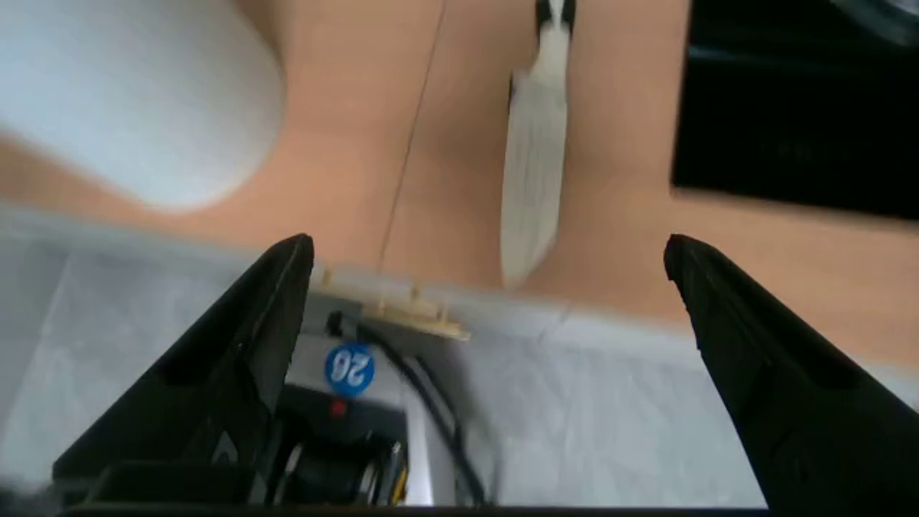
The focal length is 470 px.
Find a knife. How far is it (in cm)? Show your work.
Position in the image: (534, 158)
Opposite edges: (508, 141), (565, 146)
Apparent size = √((565 − 508)² + (146 − 141)²) = 57 px
Real size ≈ 4.6 cm
Distance = focal length × real size ÷ apparent size = 470 × 4.6 ÷ 57 = 37.9 cm
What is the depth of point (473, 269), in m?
0.35
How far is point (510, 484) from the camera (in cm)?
100.2
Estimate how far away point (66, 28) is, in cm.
21.6
